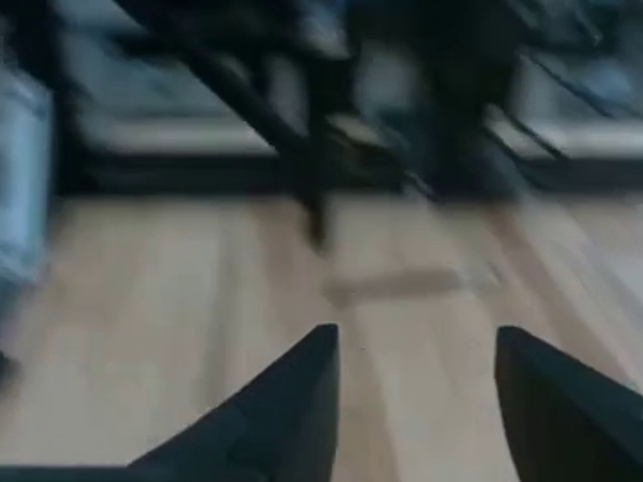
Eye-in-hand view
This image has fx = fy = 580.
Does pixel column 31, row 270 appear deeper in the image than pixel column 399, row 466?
yes
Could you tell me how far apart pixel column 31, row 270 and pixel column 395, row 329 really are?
around 26.8 centimeters
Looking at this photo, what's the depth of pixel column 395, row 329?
around 40.3 centimeters
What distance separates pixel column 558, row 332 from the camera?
around 40.4 centimeters
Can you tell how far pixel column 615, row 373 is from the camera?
around 37.1 centimeters
